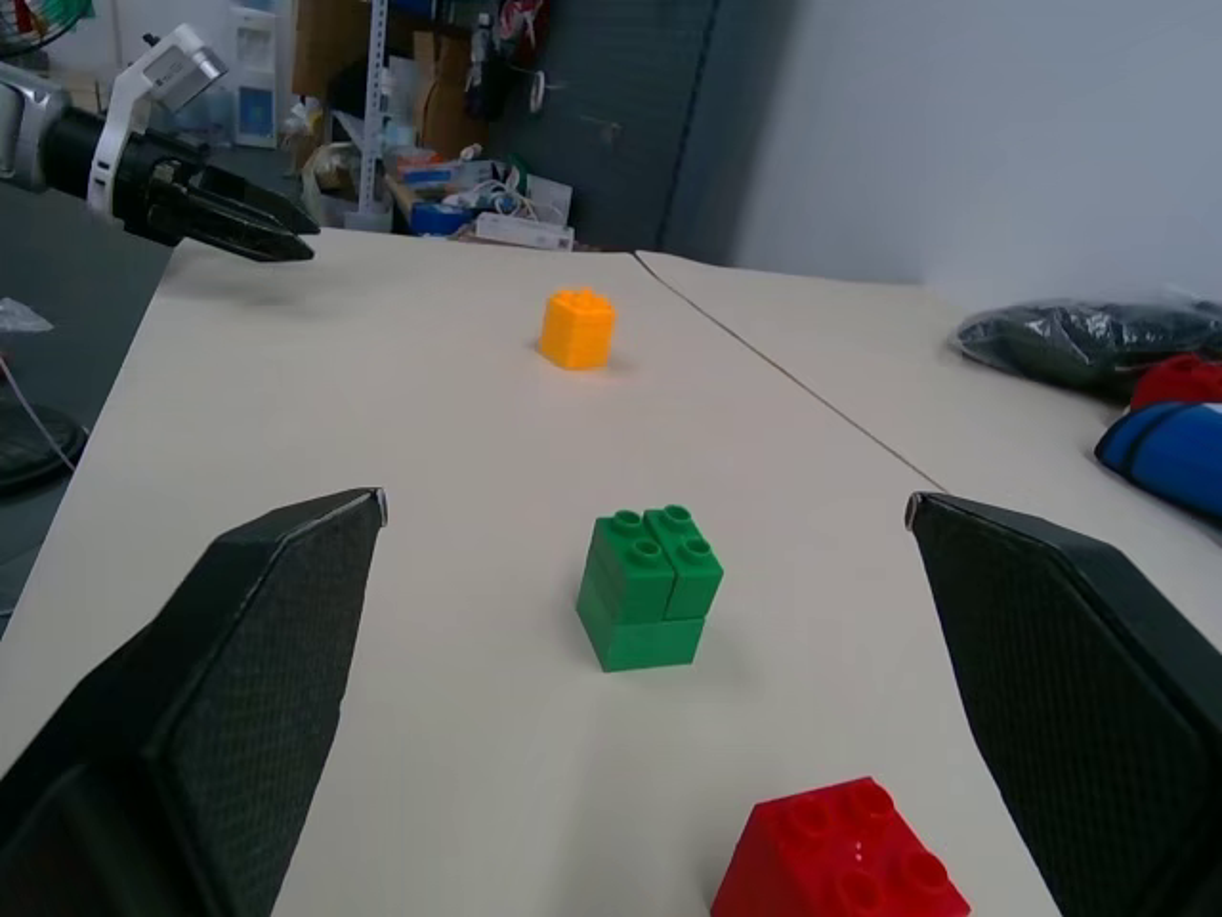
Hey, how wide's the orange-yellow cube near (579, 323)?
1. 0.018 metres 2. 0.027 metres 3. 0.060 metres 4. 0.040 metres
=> 4
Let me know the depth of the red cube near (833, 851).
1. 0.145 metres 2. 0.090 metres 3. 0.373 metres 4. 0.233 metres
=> 1
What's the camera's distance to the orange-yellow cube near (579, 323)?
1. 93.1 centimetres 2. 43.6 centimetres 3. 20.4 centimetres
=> 2
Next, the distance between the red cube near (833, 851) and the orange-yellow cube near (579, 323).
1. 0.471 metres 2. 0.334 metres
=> 2
